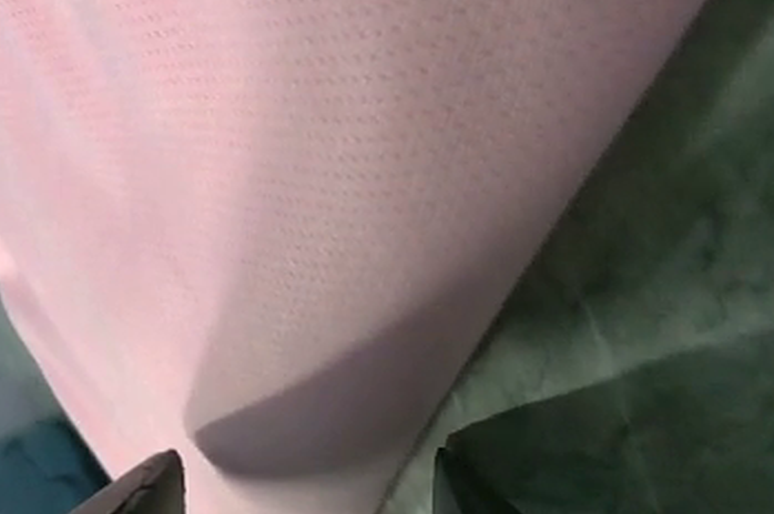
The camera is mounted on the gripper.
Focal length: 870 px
Q: How far from the camera would you say the pink cloth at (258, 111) is?
A: 9 cm.
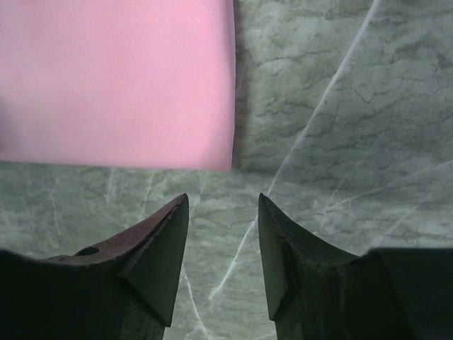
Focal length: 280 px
Q: How far from the camera would you say the pink cloth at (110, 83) is?
A: 16 cm.
